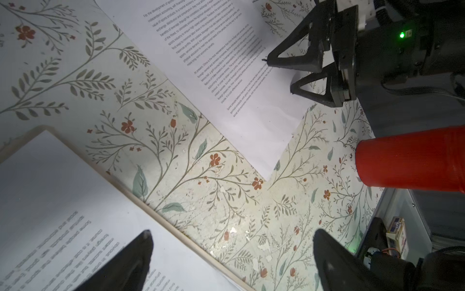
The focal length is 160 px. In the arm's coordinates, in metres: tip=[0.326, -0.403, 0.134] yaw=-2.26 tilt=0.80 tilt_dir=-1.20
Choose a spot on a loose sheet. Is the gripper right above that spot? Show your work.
Loose sheet: at (251, 120)
Spot straight below the gripper: (187, 210)
Offset right in the picture ≈ 0.092 m
Offset up in the picture ≈ 0.118 m
Picture right, in the arm's axes = (cos(yaw), sin(yaw)) = (cos(-2.26), sin(-2.26)) = (-0.636, -0.772)
Picture up, in the arm's axes = (-sin(yaw), cos(yaw)) = (0.772, -0.636)
Move = offset right · picture right + offset up · picture up = 0.092 · (-0.636, -0.772) + 0.118 · (0.772, -0.636) = (0.033, -0.146) m
Goal = tip + move = (0.326, -0.403) + (0.033, -0.146) = (0.359, -0.549) m
Length of the move = √(0.033² + (-0.146)²) = 0.150 m
Lined up (within 0.02 m)? 0.150 ≥ 0.02, so no
